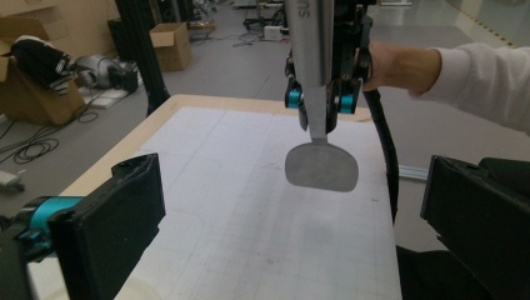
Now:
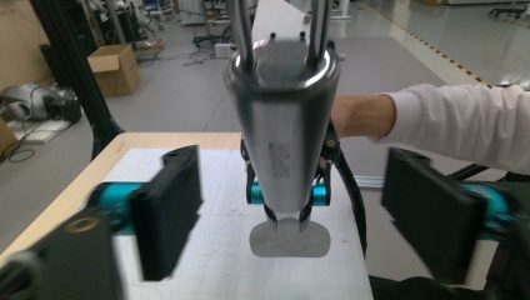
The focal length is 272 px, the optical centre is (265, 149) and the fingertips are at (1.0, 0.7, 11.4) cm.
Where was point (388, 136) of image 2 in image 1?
[429, 91]
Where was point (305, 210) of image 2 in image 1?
[330, 120]
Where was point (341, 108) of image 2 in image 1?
[384, 51]
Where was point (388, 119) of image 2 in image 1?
[431, 72]
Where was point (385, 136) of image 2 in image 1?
[427, 91]
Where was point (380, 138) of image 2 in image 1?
[421, 93]
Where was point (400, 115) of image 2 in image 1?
[445, 70]
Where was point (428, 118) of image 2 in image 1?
[475, 75]
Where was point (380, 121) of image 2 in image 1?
[423, 74]
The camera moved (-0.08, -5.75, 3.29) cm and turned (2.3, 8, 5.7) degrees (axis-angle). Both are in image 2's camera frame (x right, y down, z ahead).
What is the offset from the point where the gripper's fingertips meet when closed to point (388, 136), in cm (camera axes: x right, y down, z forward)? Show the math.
Same point in image 1: (429, 91)
Lens distortion: small
Without the rotation = (429, 91) rotated by (-2.3, -8, -5.7) degrees = (375, 93)
Parallax in y = 93 − 136 = -43 px
Pixels from centre = 93 − 149 = -56 px
Depth = (focal length × move down − pixels from centre × move ahead) ÷ parallax = (272 × (-5.75) − (-56) × 3.29) ÷ (-43) = (-1564 − (-184.24)) ÷ (-43) = -1379.76 ÷ (-43) = 32.1 cm
Right of the camera = (x − centre x) × depth ÷ focal length = (388 − 265) × 32.1 ÷ 272 = 14.5 cm
Down from the camera = (y − centre y) × depth ÷ focal length = (136 − 149) × 32.1 ÷ 272 = -1.5 cm
From the fingertips = (right, down, depth) − fingertips = (14.5, -1.5, 32.1) − (1.0, 0.7, 11.4) = (13.5, -2.2, 20.7) cm
If I closed now, would that point be between the fingertips? no
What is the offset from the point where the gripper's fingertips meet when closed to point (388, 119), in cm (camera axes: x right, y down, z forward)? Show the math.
Same point in image 1: (431, 72)
Lens distortion: small
Without the rotation = (431, 72) rotated by (-2.3, -8, -5.7) degrees = (374, 75)
Parallax in y = 75 − 119 = -44 px
Pixels from centre = 75 − 149 = -74 px
Depth = (focal length × move down − pixels from centre × move ahead) ÷ parallax = (272 × (-5.75) − (-74) × 3.29) ÷ (-44) = (-1564 − (-243.46)) ÷ (-44) = -1320.54 ÷ (-44) = 30.0 cm
Right of the camera = (x − centre x) × depth ÷ focal length = (388 − 265) × 30.0 ÷ 272 = 13.6 cm
Down from the camera = (y − centre y) × depth ÷ focal length = (119 − 149) × 30.0 ÷ 272 = -3.3 cm
From the fingertips = (right, down, depth) − fingertips = (13.6, -3.3, 30.0) − (1.0, 0.7, 11.4) = (12.6, -4.0, 18.6) cm
If I closed now, would that point be between the fingertips? no
